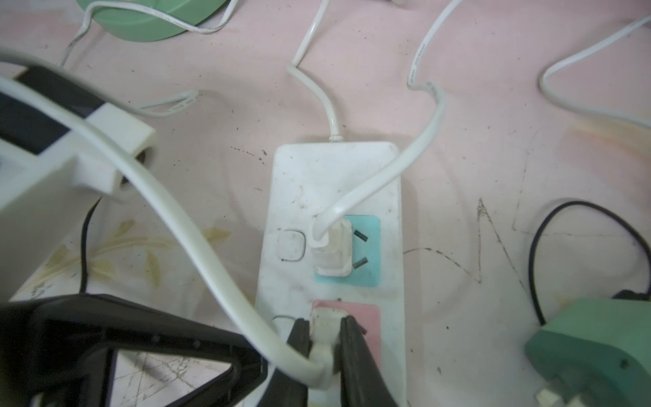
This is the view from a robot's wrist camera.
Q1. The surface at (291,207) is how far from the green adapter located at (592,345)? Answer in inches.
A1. Around 5.8 inches

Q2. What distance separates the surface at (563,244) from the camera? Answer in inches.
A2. Around 5.4 inches

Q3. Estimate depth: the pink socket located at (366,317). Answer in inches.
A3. Around 4.5 inches

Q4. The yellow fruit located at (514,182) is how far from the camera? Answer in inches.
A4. Not found

